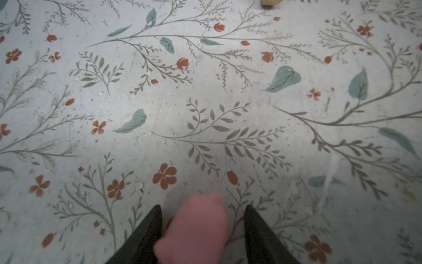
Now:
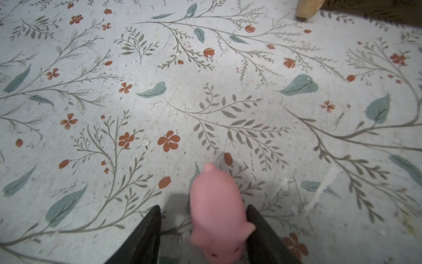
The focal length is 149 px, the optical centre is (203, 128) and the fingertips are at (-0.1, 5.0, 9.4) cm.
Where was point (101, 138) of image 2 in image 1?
[85, 195]
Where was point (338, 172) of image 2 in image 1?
[339, 160]
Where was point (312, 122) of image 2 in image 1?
[304, 114]
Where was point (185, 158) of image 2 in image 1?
[188, 190]
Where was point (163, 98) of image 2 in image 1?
[146, 128]
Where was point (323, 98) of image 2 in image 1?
[308, 86]
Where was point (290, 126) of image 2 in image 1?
[284, 124]
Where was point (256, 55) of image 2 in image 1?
[233, 56]
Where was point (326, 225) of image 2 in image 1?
[340, 216]
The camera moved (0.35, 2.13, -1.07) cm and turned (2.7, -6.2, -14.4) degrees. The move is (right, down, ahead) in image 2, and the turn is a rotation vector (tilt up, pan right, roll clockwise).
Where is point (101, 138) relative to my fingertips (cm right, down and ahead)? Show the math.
Same point in image 1: (85, 195)
Lens distortion: small, but non-square pixels can throw off triangulation
Depth ≈ 12.3 cm
Right of the camera = (x - centre x) * depth / focal length = (101 - 203) * 12.3 / 149 = -8.4 cm
Down from the camera = (y - centre y) * depth / focal length = (138 - 128) * 12.3 / 149 = 0.8 cm
From the fingertips = (right, down, depth) - fingertips = (-8.4, 0.8, 12.3) - (-0.1, 5.0, 9.4) = (-8.3, -4.2, 2.9) cm
Between the fingers? no
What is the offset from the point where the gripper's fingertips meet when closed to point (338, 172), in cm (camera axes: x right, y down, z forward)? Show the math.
Same point in image 1: (339, 160)
Lens distortion: small
Without the rotation = (339, 160) rotated by (-2.7, 6.2, 14.4) degrees = (359, 211)
Disparity in y = 211 - 172 = 39 px
Pixels from centre = 211 - 128 = 83 px
Depth = (focal length * move down - pixels from centre * move ahead) / disparity = (149 * 2.13 - 83 * (-1.07)) / 39 = (317.37 - (-88.81)) / 39 = 406.18 / 39 = 10.4 cm
Right of the camera ≈ 9.5 cm
Down from the camera ≈ 2.9 cm
From the fingertips = (right, down, depth) - fingertips = (9.5, 2.9, 10.4) - (-0.1, 5.0, 9.4) = (9.6, -2.1, 1.0) cm
Between the fingers? no
